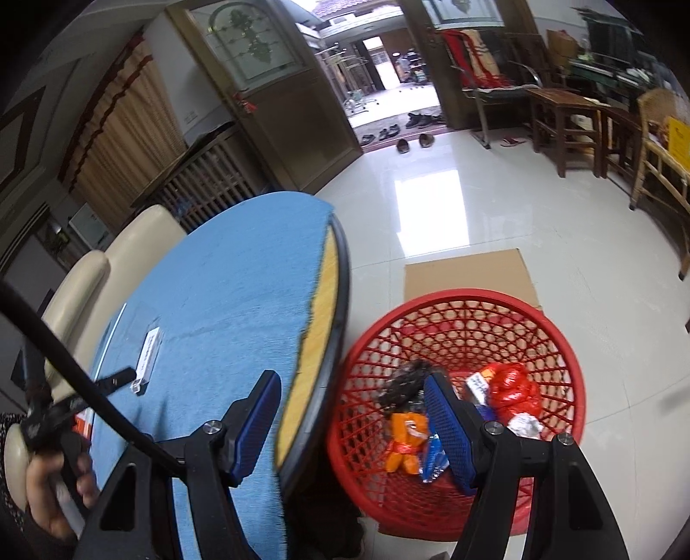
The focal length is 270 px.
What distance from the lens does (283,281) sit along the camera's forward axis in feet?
1.05

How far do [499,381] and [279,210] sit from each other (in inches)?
18.44

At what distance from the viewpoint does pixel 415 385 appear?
0.950 feet

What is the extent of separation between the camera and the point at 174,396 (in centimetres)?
27.8

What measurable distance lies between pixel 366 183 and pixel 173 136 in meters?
2.31

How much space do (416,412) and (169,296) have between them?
1.754 ft

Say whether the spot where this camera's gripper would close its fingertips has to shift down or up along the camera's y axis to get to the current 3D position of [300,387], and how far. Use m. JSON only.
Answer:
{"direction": "down", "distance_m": 0.035}

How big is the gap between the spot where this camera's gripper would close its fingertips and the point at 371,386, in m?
0.17

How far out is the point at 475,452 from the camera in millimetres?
64

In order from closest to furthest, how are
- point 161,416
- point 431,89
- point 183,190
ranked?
point 161,416 → point 183,190 → point 431,89

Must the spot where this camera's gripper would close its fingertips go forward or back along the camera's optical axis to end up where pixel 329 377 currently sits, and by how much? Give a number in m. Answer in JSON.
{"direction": "forward", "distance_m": 0.088}

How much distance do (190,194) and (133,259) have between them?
1.58 metres

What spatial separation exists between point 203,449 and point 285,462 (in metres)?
0.14

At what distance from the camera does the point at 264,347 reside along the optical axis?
26.1 cm

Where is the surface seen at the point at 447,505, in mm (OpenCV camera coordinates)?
(99, 204, 193)

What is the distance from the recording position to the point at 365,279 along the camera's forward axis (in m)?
1.20

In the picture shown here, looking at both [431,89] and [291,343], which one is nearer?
[291,343]

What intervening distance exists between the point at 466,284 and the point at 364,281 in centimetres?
79.5

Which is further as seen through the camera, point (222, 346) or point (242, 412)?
point (222, 346)

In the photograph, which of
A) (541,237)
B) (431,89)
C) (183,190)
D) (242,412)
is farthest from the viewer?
(431,89)

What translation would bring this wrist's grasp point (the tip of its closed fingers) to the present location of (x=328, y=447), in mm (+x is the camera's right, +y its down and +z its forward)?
(-19, 96, 88)

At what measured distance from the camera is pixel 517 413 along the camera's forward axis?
0.662 ft

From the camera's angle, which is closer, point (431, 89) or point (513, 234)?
point (513, 234)

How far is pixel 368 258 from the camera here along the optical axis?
1.28m

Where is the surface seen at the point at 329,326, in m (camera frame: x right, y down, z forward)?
(-0.018, 0.022, 0.246)

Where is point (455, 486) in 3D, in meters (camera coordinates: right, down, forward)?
(0.120, 0.206, 0.227)

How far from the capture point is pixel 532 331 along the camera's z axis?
218mm
